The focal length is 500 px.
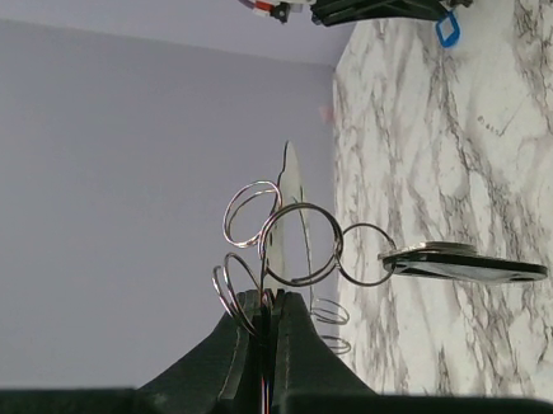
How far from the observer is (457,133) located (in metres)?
0.475

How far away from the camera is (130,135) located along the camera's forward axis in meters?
0.854

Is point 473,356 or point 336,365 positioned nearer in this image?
point 336,365

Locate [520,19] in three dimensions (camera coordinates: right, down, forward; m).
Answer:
(0.194, -0.148, 0.396)

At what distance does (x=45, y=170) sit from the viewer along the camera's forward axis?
801 mm

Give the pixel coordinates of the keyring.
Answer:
[493,272]

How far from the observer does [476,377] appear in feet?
1.304

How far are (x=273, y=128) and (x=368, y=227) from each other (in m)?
0.311

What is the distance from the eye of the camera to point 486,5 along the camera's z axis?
0.450 m

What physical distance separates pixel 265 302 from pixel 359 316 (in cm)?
58.7

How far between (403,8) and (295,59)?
1.636 feet

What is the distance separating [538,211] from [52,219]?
680 millimetres

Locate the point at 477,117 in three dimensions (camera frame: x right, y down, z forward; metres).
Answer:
(0.180, -0.080, 0.445)

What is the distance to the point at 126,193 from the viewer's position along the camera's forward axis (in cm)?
81.4

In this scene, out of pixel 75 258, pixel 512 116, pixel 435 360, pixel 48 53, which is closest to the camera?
pixel 512 116

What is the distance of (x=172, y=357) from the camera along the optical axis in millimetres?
732

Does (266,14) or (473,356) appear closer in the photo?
(473,356)

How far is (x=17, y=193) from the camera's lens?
77.8 centimetres
